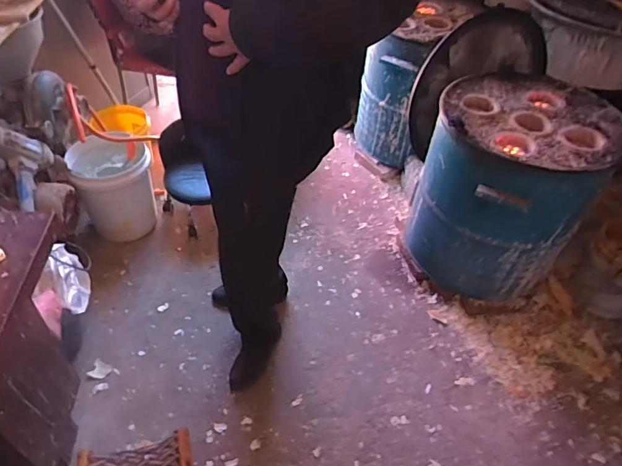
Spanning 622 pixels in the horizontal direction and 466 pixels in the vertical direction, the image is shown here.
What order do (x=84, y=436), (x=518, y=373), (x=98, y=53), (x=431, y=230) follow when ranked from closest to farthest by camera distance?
(x=84, y=436) → (x=518, y=373) → (x=431, y=230) → (x=98, y=53)

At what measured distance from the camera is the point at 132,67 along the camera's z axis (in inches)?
87.31

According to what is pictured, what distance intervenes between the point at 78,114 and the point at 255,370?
1.061 meters

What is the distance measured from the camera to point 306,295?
178.5 centimetres

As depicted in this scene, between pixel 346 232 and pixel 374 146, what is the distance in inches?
22.61

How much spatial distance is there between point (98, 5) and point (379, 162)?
152.0cm

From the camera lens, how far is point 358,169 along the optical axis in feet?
7.821

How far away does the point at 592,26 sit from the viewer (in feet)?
6.948

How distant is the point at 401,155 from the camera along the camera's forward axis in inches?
89.08

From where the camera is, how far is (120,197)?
1826mm

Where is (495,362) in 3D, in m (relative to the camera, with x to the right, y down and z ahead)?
(0.645, 0.455, 1.623)

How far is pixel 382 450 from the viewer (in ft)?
4.546

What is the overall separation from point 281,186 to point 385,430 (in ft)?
2.802

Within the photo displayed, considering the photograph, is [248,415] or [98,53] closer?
[248,415]

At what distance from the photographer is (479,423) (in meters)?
1.465

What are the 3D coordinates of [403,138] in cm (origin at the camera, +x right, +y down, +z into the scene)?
(43.9, -45.4, 219.4)

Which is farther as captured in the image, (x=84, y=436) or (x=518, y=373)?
(x=518, y=373)

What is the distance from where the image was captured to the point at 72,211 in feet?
4.946

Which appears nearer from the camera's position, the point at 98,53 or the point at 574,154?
the point at 574,154

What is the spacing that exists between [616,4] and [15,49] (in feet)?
8.156

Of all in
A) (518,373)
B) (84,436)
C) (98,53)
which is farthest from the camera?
(98,53)

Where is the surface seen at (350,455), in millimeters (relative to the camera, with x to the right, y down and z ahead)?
(118, 666, 1366)

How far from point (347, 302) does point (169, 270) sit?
0.731 m
